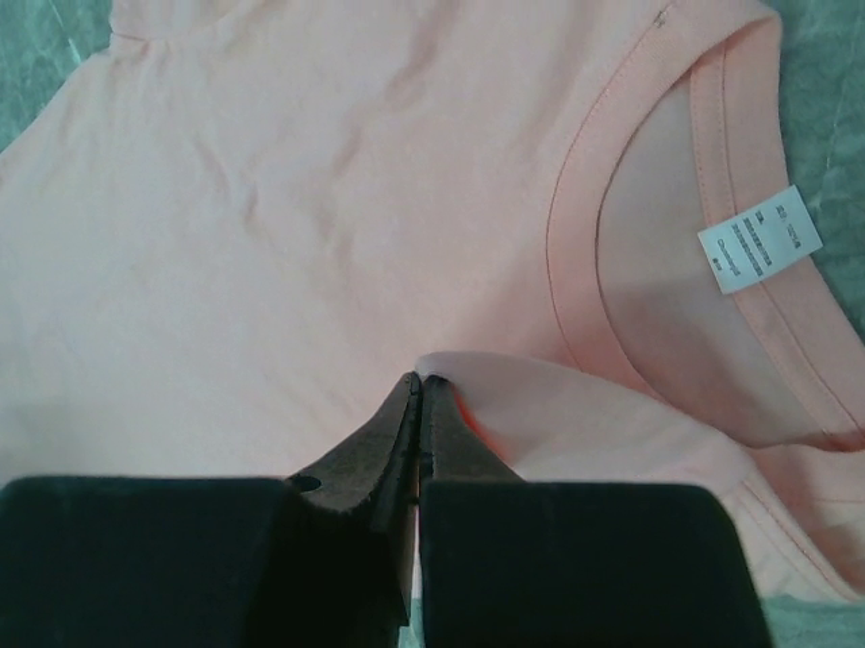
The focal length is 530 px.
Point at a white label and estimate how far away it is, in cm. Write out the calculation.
Location: (761, 242)
Opposite edges: (745, 212), (776, 273)
Size in pixels = sqrt((776 - 745)^2 + (273 - 212)^2) = 68 px
Real size ≈ 2.5 cm
Distance from the camera = focal length * real size / size in pixels = 530 * 2.5 / 68 = 19.5 cm
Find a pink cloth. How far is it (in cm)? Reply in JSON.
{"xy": [275, 201], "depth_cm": 27.8}
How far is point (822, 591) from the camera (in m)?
0.214
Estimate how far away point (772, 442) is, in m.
0.210
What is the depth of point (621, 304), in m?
0.220
